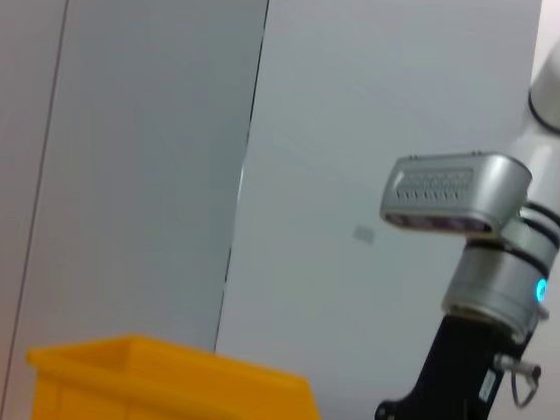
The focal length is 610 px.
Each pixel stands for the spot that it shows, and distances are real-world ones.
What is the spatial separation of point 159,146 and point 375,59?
0.37m

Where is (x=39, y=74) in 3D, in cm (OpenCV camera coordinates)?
(-21.7, -12.3, 56.0)

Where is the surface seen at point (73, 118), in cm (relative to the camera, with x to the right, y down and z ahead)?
(-20.2, -8.9, 60.2)

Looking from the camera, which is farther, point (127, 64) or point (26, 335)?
point (127, 64)

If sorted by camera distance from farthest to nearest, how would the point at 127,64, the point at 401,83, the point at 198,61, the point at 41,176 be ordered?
the point at 401,83 > the point at 198,61 > the point at 127,64 > the point at 41,176

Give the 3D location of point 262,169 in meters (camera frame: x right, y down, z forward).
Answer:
(-0.027, -0.064, 0.953)

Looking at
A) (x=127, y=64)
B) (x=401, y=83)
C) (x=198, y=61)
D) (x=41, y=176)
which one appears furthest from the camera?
(x=401, y=83)

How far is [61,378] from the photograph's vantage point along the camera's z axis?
45.6 cm

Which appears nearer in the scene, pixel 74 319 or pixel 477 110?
pixel 74 319

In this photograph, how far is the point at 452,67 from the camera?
0.90m

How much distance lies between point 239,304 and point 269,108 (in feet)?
1.01

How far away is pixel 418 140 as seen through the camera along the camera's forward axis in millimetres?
908

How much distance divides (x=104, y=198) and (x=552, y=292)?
2.19m

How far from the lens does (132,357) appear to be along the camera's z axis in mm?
580

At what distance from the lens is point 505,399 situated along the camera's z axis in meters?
2.44

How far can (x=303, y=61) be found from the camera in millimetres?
950

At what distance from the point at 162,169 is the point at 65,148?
17.0 centimetres

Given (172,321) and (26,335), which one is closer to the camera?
(26,335)

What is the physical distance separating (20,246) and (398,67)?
1.963 feet

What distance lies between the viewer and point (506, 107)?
34.91 inches

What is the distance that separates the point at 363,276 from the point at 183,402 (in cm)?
53.2

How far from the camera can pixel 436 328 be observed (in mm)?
883

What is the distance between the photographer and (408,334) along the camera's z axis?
35.10 inches
